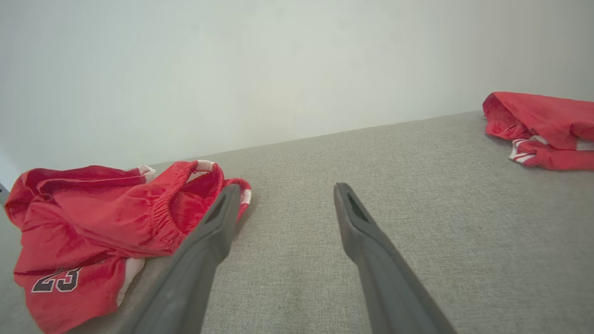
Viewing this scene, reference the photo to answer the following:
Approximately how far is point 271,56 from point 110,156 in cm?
62.0

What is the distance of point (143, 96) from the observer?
63.3 cm

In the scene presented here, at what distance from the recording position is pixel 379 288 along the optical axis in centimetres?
6.2

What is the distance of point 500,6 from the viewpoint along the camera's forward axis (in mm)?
440

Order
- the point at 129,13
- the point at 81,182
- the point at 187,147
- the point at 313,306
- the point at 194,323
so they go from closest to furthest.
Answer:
the point at 194,323, the point at 313,306, the point at 81,182, the point at 129,13, the point at 187,147

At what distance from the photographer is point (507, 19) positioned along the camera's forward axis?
0.447 m

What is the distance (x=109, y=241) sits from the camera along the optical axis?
0.210 meters

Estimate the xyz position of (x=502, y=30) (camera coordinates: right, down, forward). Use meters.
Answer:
(0.397, -0.265, 0.456)

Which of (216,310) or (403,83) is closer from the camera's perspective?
(216,310)

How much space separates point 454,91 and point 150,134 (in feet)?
2.592

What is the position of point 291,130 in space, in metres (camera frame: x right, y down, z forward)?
(-0.014, -0.094, 0.615)

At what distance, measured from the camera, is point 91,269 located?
0.690ft

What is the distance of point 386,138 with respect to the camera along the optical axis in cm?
36.4

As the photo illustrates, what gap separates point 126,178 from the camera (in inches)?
11.40

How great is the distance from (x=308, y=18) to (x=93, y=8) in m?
0.511

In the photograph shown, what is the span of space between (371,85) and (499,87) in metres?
0.267

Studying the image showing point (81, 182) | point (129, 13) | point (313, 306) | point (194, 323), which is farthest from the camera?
point (129, 13)

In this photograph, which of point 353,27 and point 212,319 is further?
point 353,27

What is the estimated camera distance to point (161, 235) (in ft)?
0.633

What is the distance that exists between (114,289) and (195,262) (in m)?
0.198

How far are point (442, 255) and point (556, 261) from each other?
2.90 inches

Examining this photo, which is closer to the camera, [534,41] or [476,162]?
[476,162]

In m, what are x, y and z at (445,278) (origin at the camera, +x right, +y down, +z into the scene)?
(0.106, 0.079, 0.159)
